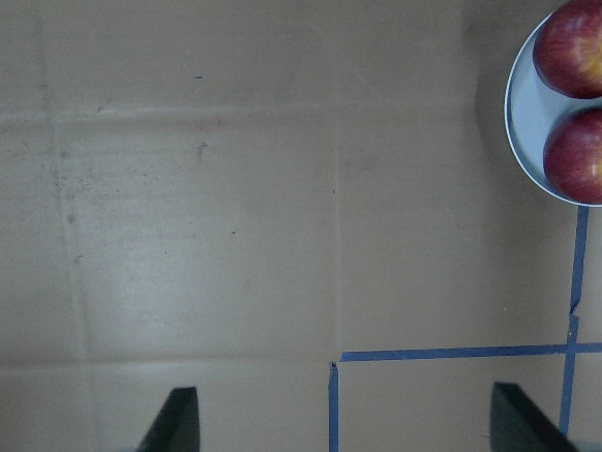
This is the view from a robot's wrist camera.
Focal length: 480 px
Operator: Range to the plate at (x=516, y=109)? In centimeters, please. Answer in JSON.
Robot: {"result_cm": 41.9}
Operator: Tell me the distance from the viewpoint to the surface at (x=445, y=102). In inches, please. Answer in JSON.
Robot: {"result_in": 16.7}
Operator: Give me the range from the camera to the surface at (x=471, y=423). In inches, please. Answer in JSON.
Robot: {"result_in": 19.1}
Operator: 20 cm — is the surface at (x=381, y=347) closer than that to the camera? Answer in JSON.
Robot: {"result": false}
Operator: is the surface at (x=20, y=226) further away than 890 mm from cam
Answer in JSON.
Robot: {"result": false}
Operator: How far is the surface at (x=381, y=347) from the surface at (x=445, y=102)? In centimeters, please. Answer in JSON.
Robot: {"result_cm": 23.8}
